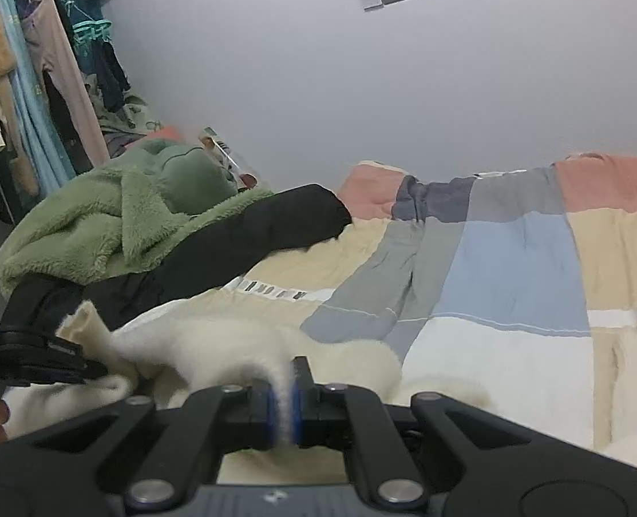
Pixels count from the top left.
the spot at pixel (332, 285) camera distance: 534 millimeters
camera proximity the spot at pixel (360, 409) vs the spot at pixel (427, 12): The spot at pixel (360, 409)
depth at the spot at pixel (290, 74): 1728 millimeters
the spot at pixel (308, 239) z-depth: 669 millimeters
